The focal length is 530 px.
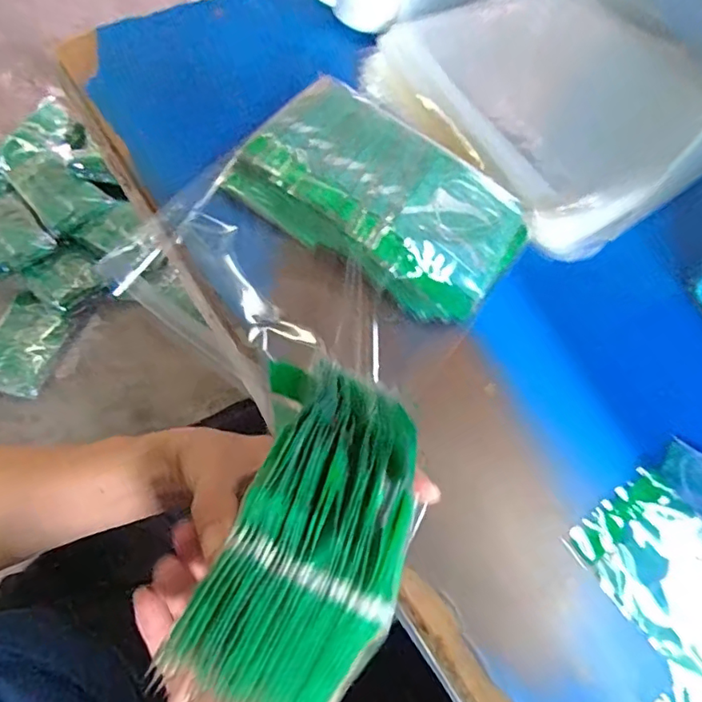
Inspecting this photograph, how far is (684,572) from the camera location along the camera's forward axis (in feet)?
1.328

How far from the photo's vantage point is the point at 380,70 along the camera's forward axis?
0.594 m

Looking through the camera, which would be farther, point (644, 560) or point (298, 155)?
point (298, 155)

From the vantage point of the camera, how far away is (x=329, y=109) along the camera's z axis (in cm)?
50.4

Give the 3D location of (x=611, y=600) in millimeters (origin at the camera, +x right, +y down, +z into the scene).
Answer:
(194, 185, 393)

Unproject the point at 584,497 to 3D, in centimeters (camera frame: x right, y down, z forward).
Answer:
(19.0, 11.9, 42.8)

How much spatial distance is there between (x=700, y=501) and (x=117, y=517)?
456mm

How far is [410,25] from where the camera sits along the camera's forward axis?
0.593 metres

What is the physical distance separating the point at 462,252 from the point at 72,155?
1197 mm

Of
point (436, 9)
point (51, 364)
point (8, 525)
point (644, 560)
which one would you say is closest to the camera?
point (8, 525)

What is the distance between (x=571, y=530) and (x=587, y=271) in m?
0.243

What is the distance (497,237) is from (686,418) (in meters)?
0.233

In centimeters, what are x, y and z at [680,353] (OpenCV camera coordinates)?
(30.9, 0.3, 49.4)

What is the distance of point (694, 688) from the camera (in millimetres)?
373

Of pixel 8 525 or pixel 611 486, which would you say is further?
pixel 611 486

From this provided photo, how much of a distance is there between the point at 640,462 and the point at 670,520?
49mm

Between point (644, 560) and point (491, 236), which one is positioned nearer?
point (644, 560)

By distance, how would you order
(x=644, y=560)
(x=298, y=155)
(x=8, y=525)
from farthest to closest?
(x=298, y=155)
(x=644, y=560)
(x=8, y=525)

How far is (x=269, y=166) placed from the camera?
0.468m

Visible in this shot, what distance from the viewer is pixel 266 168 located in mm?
469

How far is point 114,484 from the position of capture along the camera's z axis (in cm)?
35.5

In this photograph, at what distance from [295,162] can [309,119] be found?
5.4 centimetres

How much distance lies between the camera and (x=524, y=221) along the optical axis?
1.669 feet
